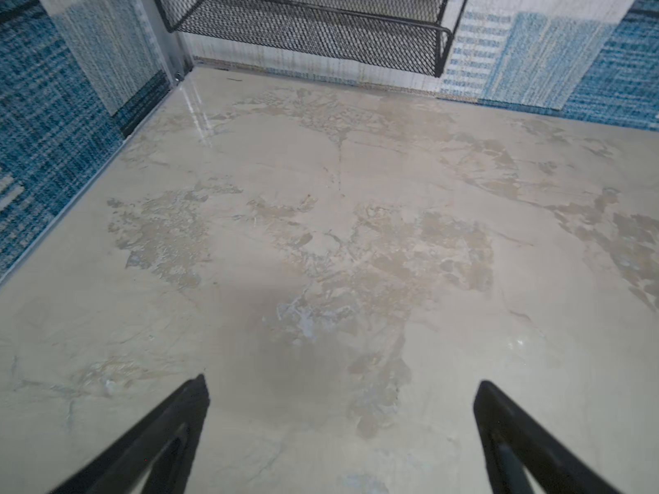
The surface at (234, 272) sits 0.256 meters from the camera.
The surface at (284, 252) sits 0.268 meters from the camera.
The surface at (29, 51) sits 0.288 meters from the camera.
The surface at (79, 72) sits 0.339 meters from the camera.
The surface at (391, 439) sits 0.193 meters from the camera.
